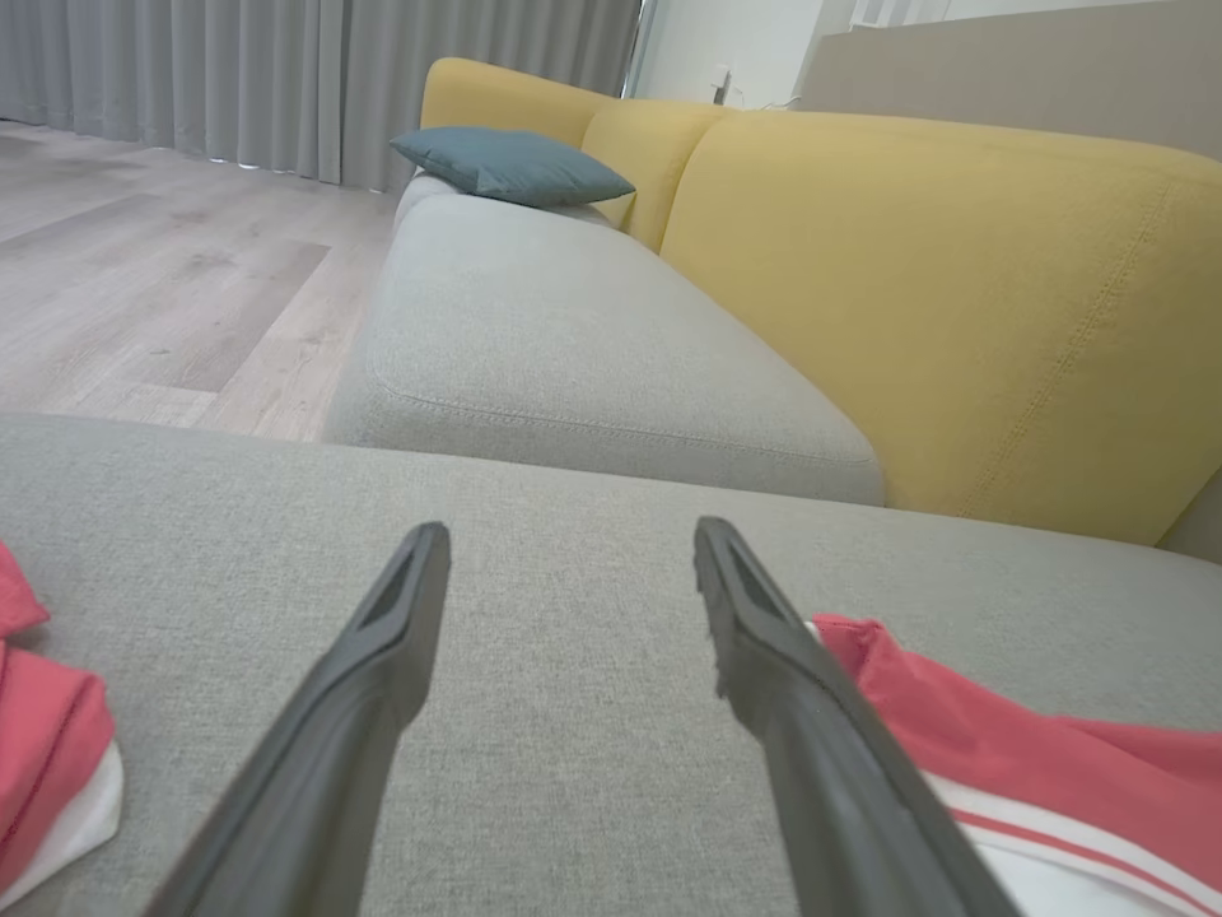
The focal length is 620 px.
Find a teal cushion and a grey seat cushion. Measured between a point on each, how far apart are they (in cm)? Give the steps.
Teal cushion: pixel (513, 167), depth ≈ 147.0 cm
Grey seat cushion: pixel (203, 543), depth ≈ 25.6 cm
Gap in the image plane ≈ 78.1 cm
Depth gap = 147.0 - 25.6 = 121.4 cm
Straight-line distance = √(gap in the image plane² + depth gap²) = √(78.1² + 121.4²) = 144.4 cm
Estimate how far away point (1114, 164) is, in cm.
53.2
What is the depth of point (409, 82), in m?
3.078
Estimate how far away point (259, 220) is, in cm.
222.4
